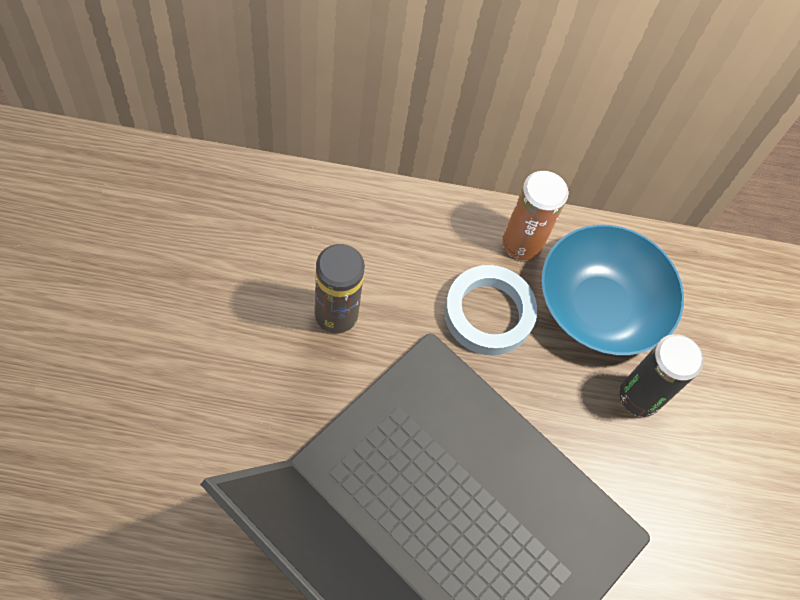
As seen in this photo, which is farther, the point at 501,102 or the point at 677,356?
the point at 501,102

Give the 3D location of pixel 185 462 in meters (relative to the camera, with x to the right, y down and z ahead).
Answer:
(-0.238, 0.181, 1.020)

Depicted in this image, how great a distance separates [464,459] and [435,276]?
0.239 m

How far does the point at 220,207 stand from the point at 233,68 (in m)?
0.514

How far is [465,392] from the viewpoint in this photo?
3.525 feet

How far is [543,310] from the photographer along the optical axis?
1.144 m

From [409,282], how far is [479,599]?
38.6cm

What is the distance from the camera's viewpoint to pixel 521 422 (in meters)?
1.065

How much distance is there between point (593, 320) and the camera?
114.0 cm

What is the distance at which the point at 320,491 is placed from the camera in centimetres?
100.8

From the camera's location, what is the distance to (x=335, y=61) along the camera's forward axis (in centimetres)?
153.3

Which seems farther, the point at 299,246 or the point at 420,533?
the point at 299,246

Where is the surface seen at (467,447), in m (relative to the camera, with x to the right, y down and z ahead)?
(0.077, 0.168, 1.046)

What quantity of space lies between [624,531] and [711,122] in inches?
31.55

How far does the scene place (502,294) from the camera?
1148 millimetres

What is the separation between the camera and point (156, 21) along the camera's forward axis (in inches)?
59.37

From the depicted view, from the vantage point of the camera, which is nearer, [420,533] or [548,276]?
[420,533]

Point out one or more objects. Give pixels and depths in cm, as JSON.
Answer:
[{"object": "can", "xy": [534, 215], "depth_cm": 107.0}]
